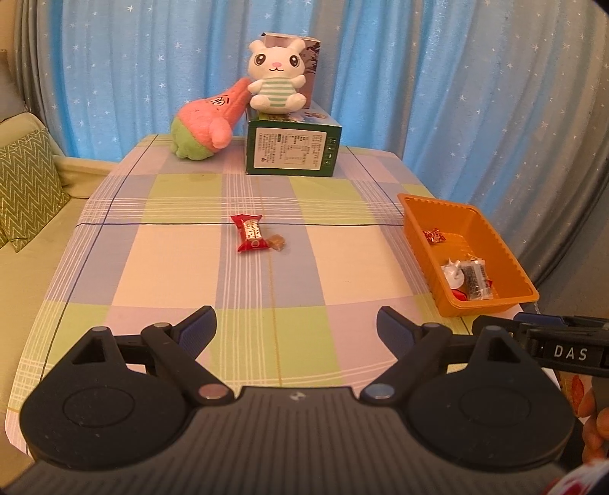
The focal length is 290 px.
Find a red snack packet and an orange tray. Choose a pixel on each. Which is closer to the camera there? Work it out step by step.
Red snack packet: pixel (248, 225), depth ≈ 43.6 cm
Orange tray: pixel (470, 236), depth ≈ 54.3 cm
Comparison: 43.6 < 54.3
Answer: red snack packet
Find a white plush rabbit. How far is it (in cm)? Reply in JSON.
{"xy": [276, 67], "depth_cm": 52.3}
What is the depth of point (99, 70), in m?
0.81
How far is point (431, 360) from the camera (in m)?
0.07
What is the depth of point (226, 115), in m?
0.63
